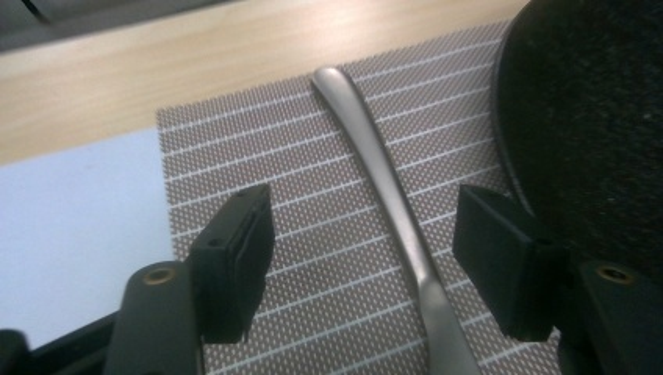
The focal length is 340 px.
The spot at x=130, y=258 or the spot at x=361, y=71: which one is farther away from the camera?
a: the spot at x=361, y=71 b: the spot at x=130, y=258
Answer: a
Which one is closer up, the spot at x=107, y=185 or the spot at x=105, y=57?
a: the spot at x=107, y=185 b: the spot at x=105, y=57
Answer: a
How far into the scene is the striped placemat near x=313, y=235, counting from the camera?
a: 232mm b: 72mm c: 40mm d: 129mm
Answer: d
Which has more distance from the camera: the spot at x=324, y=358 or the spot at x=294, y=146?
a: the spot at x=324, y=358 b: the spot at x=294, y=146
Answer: b
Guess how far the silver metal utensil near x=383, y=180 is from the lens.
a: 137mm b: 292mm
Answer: a
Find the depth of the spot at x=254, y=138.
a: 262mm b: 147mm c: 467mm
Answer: b
